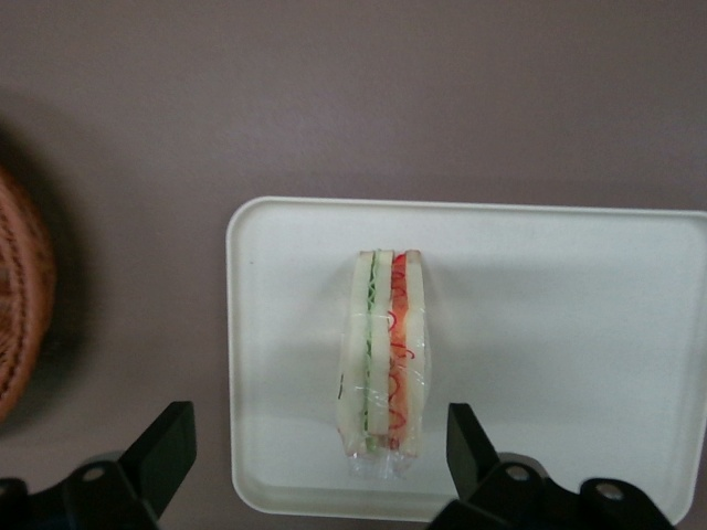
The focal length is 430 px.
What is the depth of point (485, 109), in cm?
31.2
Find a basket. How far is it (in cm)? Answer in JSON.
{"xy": [20, 304], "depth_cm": 28.6}
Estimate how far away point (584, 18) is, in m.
0.299
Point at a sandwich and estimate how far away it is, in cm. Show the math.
Position in the image: (383, 358)
Opposite edges: (340, 357), (428, 364)
Size in pixels = √((428 - 340)² + (364 - 357)²) = 88 px
Actual size ≈ 5.7 cm
Depth = focal length · actual size / size in pixels = 430 · 5.7 / 88 = 27.9 cm
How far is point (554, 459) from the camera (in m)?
0.355
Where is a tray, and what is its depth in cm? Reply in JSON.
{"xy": [574, 331], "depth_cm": 33.6}
